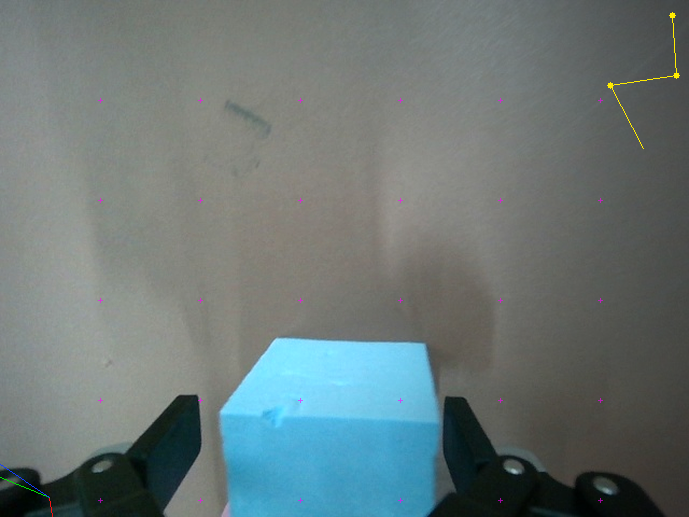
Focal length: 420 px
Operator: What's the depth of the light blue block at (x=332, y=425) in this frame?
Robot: 4.3 in
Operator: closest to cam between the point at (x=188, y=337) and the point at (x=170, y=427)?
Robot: the point at (x=170, y=427)
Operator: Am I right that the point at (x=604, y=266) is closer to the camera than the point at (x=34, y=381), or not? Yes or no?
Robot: yes
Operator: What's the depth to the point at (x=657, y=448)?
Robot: 6.4 in
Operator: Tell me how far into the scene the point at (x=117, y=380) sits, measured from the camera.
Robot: 7.1 in
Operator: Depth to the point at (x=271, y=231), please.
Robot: 6.4 in
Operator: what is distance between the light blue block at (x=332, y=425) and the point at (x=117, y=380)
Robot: 4.7 in
